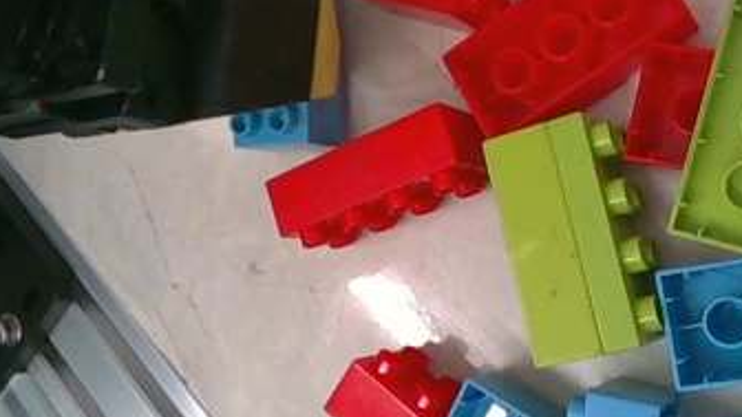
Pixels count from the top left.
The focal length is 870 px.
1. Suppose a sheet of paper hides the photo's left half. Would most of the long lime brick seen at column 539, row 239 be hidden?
No.
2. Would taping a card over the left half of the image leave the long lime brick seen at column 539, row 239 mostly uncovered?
Yes.
